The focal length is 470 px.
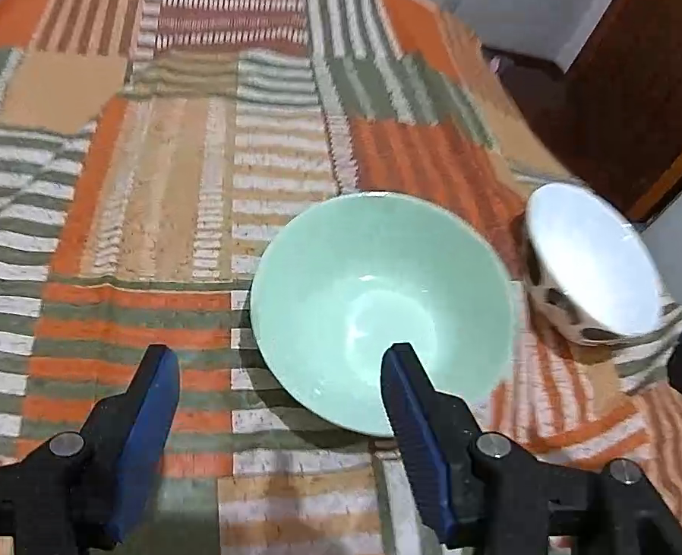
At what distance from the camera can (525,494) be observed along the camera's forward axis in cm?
6.9

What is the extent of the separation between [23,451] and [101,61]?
1.288 ft

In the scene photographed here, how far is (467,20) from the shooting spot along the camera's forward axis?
165.3cm

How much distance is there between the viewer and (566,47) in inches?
77.72

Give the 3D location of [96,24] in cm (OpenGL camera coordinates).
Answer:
(-26.8, 28.1, -41.3)

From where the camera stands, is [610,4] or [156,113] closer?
[156,113]

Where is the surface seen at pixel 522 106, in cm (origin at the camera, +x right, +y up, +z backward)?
(79.6, 70.7, -179.7)

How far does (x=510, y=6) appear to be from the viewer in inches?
64.82

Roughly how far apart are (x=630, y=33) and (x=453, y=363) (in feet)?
7.085

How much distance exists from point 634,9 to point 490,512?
232.1 centimetres

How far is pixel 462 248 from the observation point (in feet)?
0.902

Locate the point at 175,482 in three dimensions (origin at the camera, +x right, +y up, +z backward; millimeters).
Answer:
(-80, -105, -209)

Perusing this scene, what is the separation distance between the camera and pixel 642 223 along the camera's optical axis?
50.20 inches

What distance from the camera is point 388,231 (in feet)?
0.936

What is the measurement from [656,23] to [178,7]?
6.671 feet

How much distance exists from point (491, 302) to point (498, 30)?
1952mm

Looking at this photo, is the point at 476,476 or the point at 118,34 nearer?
the point at 476,476

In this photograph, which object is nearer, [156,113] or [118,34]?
[156,113]

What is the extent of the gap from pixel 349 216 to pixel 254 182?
0.088 m

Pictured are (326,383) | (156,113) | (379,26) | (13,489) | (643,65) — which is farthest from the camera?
(643,65)

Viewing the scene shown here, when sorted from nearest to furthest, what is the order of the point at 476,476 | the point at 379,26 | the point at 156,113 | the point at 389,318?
the point at 476,476 < the point at 389,318 < the point at 156,113 < the point at 379,26

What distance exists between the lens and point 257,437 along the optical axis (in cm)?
23.3

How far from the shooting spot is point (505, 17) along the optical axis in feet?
5.577
